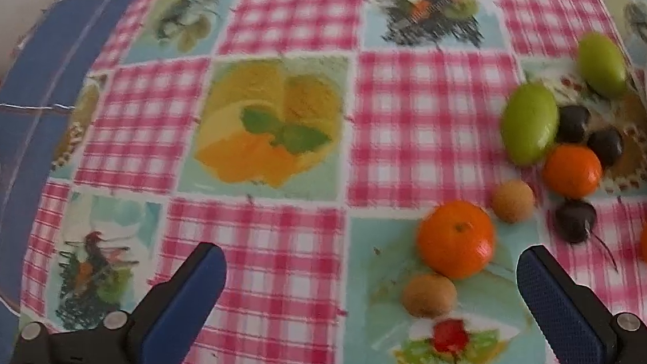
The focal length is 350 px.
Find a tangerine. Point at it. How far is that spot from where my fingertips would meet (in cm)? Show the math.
Where the fingertips would meet: pixel (368, 233), depth ~ 13.1 cm
Tangerine: pixel (455, 239), depth ~ 16.1 cm
Forward = object depth - fingertip depth = 16.1 - 13.1 = 3.0 cm
Right of the fingertips ~ 4.2 cm
Down from the fingertips ~ 1.2 cm
Total distance = sqrt(forward**2 + right**2 + down**2) = sqrt(3.0**2 + 4.2**2 + 1.2**2) = 5.3 cm
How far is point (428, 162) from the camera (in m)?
0.22
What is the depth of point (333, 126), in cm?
23.5
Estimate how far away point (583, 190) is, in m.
0.18
